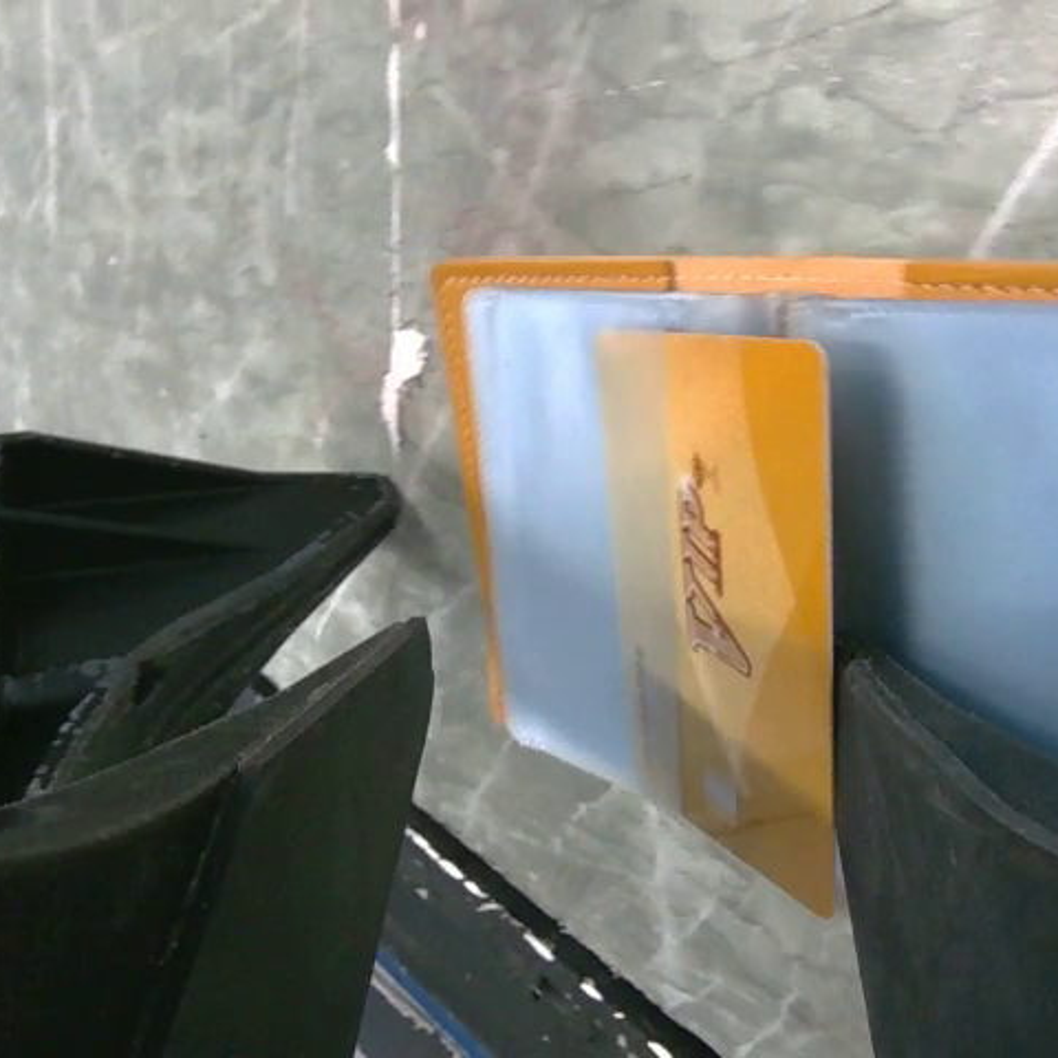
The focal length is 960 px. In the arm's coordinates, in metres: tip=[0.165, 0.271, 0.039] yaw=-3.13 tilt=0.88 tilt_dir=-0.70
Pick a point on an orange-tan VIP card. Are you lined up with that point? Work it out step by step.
Orange-tan VIP card: at (713, 402)
Spot straight below the gripper: (659, 626)
Gap right in the picture ≈ 0.012 m
Gap up in the picture ≈ 0.039 m
Picture right, in the arm's axes = (cos(yaw), sin(yaw)) = (cos(-3.13), sin(-3.13)) = (-1.000, -0.012)
Picture up, in the arm's axes = (-sin(yaw), cos(yaw)) = (0.012, -1.000)
Move = gap right × picture right + gap up × picture up = 0.012 × (-1.000, -0.012) + 0.039 × (0.012, -1.000) = (-0.012, -0.039) m
New position = tip + move = (0.165, 0.271) + (-0.012, -0.039) = (0.153, 0.232) m
Distance to move = √((-0.012)² + (-0.039)²) = 0.041 m
Lined up (within 0.02 m)? 0.041 ≥ 0.02, so no
